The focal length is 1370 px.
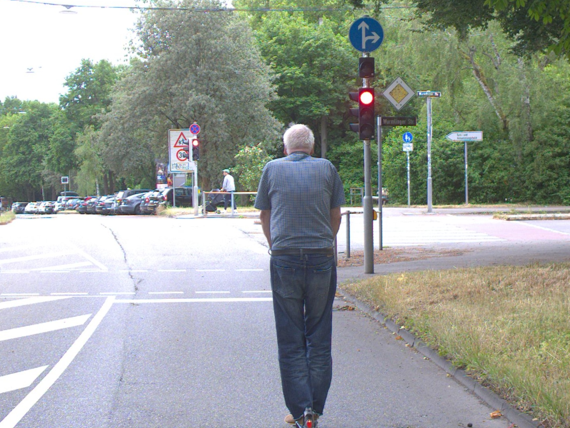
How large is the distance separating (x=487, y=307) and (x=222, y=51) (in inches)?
1917

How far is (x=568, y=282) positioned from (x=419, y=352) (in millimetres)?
3806

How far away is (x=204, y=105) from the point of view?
61.1 m

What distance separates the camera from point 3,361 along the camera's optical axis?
12.4m

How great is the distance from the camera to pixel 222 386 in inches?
428

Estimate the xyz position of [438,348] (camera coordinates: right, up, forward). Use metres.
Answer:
(1.39, -1.21, 12.42)

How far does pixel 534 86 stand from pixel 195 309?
120ft

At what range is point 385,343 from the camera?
544 inches

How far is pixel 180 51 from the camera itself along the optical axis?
64.1 metres

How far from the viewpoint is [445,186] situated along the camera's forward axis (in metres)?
55.6

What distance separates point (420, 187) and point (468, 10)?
35.3 m

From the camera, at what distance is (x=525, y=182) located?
5428cm

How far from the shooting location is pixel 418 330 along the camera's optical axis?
46.1 ft

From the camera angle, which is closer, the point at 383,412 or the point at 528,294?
the point at 383,412

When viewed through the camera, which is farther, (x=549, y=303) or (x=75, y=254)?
(x=75, y=254)

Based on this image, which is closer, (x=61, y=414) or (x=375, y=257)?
(x=61, y=414)

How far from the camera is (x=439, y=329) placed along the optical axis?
42.9 ft

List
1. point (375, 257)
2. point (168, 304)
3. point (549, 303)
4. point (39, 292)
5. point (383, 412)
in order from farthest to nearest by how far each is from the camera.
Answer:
point (375, 257)
point (39, 292)
point (168, 304)
point (549, 303)
point (383, 412)

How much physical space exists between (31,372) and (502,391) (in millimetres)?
4097

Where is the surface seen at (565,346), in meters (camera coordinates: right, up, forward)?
(2.18, -1.02, 10.66)

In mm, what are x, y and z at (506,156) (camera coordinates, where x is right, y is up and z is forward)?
(8793, 2279, 54408)

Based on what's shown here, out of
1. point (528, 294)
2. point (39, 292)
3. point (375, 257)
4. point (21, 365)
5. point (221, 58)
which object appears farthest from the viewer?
point (221, 58)

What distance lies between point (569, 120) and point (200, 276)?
32268 mm
